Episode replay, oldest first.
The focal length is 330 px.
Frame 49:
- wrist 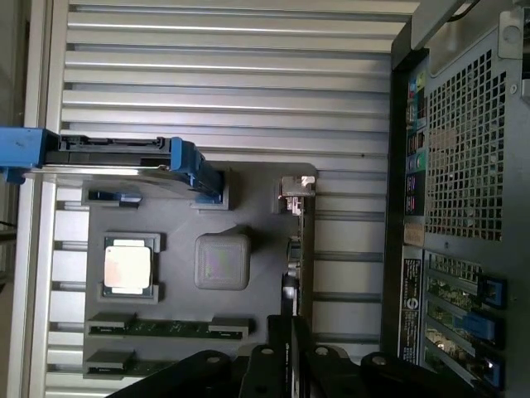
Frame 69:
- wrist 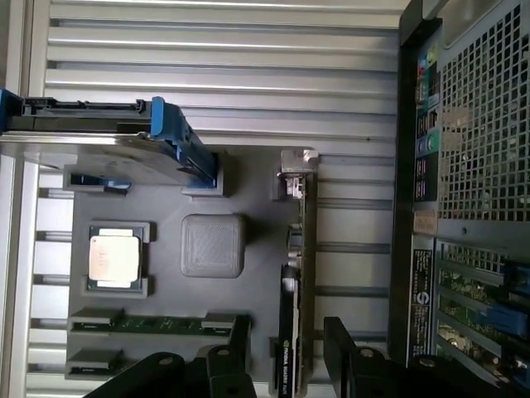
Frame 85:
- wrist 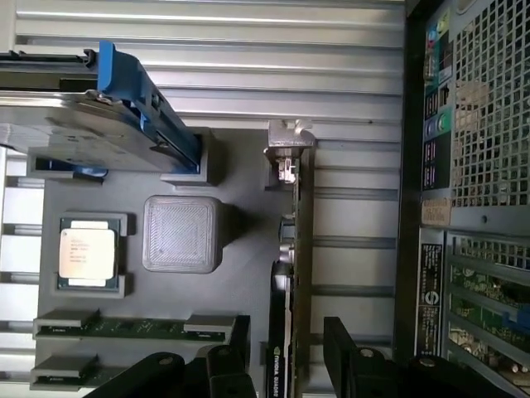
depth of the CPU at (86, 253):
23.9 centimeters
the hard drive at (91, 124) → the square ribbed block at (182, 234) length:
6.2 centimeters
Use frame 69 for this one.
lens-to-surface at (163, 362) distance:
9.5 centimeters
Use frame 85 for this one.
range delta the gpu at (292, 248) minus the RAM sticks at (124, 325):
-5.8 centimeters
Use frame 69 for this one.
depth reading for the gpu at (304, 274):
22.0 centimeters
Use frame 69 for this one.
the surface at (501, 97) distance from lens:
17.5 centimeters
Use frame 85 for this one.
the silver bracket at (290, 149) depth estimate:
14.6 centimeters
